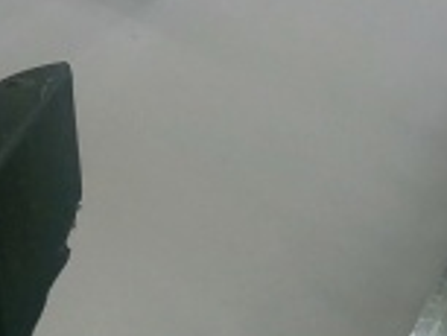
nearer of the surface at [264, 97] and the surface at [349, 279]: surface at [349, 279]
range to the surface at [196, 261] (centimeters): 21.2
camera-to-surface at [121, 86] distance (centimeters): 25.8
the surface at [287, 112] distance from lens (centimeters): 24.1
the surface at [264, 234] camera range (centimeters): 21.5
